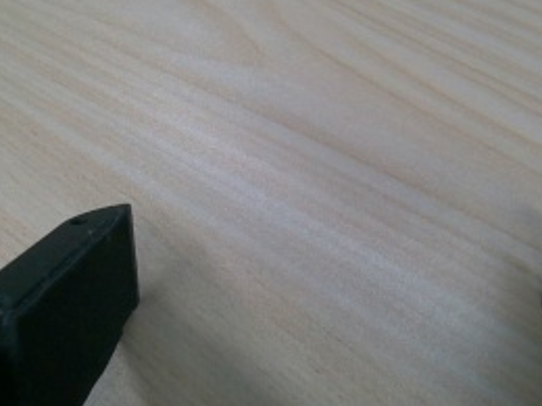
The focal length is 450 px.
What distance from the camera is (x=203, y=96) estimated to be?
4.96 inches

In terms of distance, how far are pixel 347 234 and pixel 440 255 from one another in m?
0.022

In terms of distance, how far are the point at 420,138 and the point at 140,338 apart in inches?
3.27

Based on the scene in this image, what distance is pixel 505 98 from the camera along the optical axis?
0.398ft

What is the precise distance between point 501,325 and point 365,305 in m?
0.029

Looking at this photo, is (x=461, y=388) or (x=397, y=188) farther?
(x=397, y=188)

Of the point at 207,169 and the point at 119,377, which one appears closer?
the point at 119,377

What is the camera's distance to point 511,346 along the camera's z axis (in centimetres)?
9.3

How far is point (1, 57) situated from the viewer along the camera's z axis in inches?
5.34

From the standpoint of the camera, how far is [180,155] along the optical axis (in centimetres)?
11.8

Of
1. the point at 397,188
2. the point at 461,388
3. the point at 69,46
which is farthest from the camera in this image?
the point at 69,46

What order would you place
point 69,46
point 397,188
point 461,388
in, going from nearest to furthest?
point 461,388, point 397,188, point 69,46

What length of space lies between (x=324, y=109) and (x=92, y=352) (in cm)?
8.2

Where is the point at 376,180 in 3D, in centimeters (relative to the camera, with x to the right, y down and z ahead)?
(2.6, -0.6, 11.2)

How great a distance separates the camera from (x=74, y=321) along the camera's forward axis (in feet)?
0.217

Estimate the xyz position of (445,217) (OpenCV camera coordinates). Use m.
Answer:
(0.042, 0.003, 0.107)

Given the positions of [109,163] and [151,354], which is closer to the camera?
[151,354]

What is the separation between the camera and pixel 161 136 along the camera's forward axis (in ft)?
0.396

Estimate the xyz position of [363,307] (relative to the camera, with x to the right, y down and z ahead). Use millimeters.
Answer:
(20, 23, 98)

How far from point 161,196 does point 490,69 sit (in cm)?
9.8

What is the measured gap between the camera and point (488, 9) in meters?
0.137

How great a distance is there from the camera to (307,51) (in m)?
0.132

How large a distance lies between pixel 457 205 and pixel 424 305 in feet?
0.088
